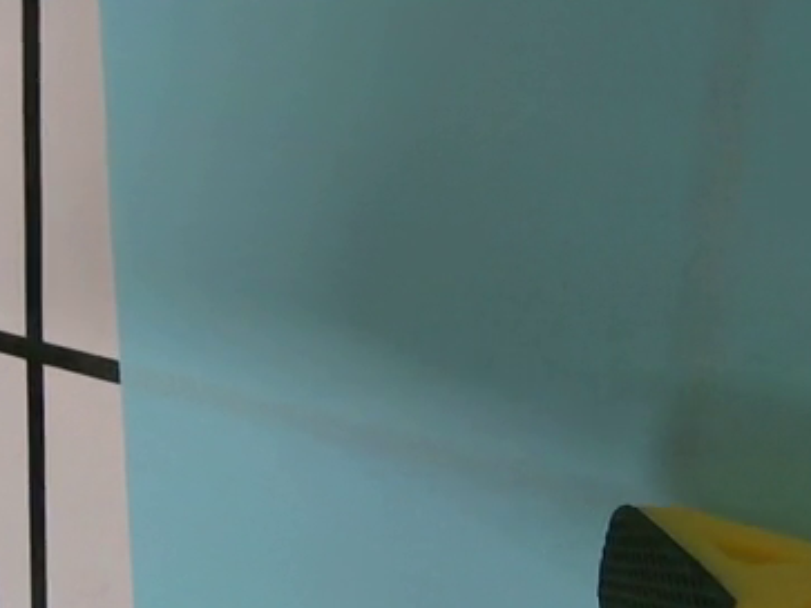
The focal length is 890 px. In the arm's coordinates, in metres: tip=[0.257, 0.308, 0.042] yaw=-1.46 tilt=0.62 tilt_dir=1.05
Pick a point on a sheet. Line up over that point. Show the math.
Sheet: pixel (456, 88)
Where the gripper would land: (405, 462)
Error right in the image ≈ 0.008 m
Error up in the image ≈ 0.049 m
Image right, in the arm's axes = (cos(yaw), sin(yaw)) = (cos(-1.46), sin(-1.46)) = (0.111, -0.994)
Image up, in the arm's axes = (-sin(yaw), cos(yaw)) = (0.994, 0.111)
Move = error right · image right + error up · image up = 0.008 · (0.111, -0.994) + 0.049 · (0.994, 0.111) = (0.050, -0.003) m
Goal = tip + move = (0.257, 0.308) + (0.050, -0.003) = (0.307, 0.305) m
Distance to move = √(0.050² + (-0.003)²) = 0.050 m
Lined up to begin with (within 0.02 m)? 0.050 ≥ 0.02, so no
